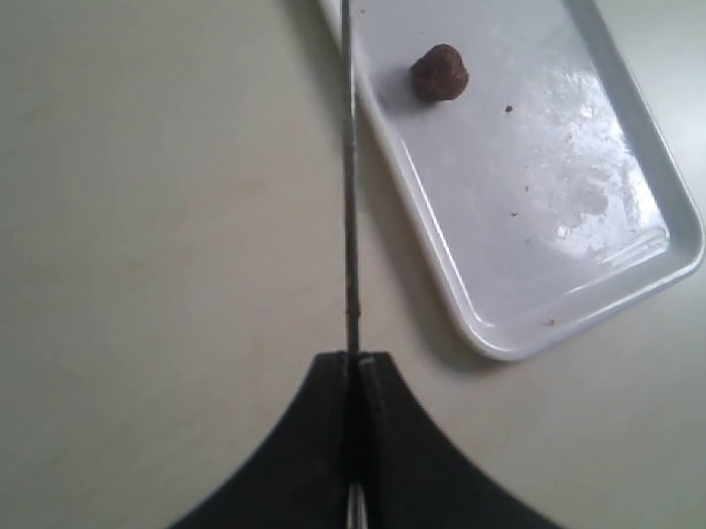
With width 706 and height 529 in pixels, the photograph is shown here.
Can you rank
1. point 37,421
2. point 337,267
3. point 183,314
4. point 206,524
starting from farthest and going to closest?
1. point 337,267
2. point 183,314
3. point 37,421
4. point 206,524

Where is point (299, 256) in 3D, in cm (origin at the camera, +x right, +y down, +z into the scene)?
(-2.4, -0.4, 25.7)

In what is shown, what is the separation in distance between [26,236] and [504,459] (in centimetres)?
22.8

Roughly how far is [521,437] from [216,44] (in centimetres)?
23.7

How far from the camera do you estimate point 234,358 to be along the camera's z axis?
0.237 metres

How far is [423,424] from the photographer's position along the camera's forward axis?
88mm

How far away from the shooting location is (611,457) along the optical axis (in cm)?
30.1

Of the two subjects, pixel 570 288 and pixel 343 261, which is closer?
pixel 343 261

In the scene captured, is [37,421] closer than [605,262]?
Yes

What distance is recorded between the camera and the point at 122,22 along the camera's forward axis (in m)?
0.251

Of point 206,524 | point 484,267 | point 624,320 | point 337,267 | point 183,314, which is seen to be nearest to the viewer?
point 206,524

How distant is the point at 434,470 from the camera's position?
75 millimetres

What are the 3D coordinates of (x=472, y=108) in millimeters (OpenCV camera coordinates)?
(66, -85, 312)

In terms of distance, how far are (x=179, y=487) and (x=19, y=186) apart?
130mm

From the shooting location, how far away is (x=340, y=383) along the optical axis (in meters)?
0.100

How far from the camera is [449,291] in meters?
0.273

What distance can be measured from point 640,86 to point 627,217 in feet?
0.290

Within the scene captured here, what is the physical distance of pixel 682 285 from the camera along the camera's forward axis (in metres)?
0.351

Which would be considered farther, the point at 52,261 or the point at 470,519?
the point at 52,261

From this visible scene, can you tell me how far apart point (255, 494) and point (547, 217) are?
0.917 feet

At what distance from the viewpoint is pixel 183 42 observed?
26.0cm

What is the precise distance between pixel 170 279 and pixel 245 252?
0.033 metres

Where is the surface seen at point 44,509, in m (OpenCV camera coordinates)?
(-0.106, 0.084, 0.201)
